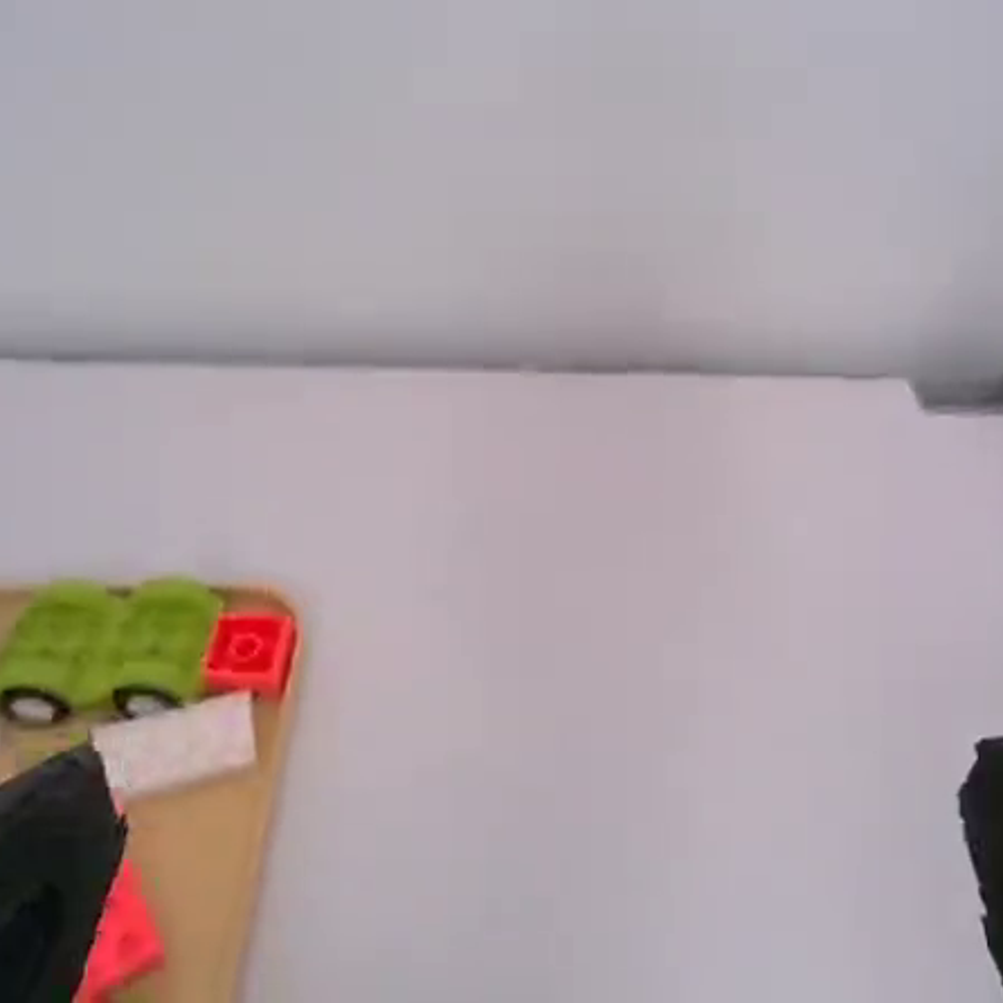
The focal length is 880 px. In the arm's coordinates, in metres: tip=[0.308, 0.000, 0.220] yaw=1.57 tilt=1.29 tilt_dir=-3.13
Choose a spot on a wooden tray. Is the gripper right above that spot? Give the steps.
Wooden tray: at (196, 839)
Spot straight below the gripper: below the image
Offset right in the image ≈ -0.142 m
Offset up in the image ≈ 0.111 m
Image right, in the arm's axes = (cos(yaw), sin(yaw)) = (cos(1.57), sin(1.57)) = (0.001, 1.000)
Image up, in the arm's axes = (-sin(yaw), cos(yaw)) = (-1.000, 0.001)
Move = offset right × image right + offset up × image up = -0.142 × (0.001, 1.000) + 0.111 × (-1.000, 0.001) = (-0.111, -0.142) m
Goal = tip + move = (0.308, 0.000) + (-0.111, -0.142) = (0.197, -0.142) m
Distance to move = √((-0.111)² + (-0.142)²) = 0.180 m
Lined up (within 0.02 m)? 0.180 ≥ 0.02, so no
